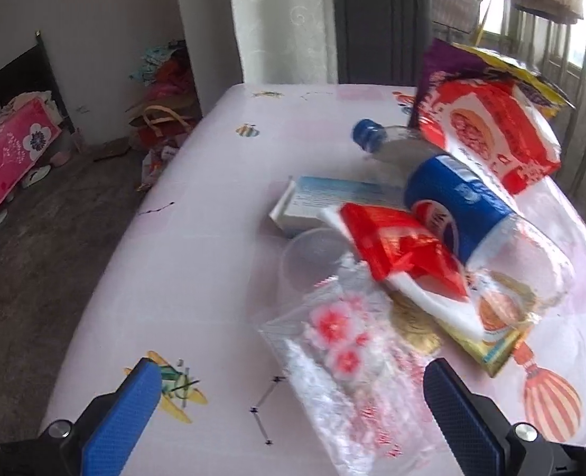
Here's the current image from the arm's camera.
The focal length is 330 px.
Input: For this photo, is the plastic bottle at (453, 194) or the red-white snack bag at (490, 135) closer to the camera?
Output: plastic bottle
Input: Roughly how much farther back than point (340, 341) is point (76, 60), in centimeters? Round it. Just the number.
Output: 129
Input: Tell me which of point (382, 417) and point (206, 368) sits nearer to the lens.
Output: point (382, 417)
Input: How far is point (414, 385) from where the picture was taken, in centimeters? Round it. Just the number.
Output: 18
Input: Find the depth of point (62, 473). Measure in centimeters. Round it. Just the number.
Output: 4
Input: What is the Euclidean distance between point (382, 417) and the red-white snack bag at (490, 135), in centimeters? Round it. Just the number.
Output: 32
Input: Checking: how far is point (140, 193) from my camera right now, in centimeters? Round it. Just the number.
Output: 134
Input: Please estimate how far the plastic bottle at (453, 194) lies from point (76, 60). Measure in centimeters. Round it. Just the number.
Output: 222
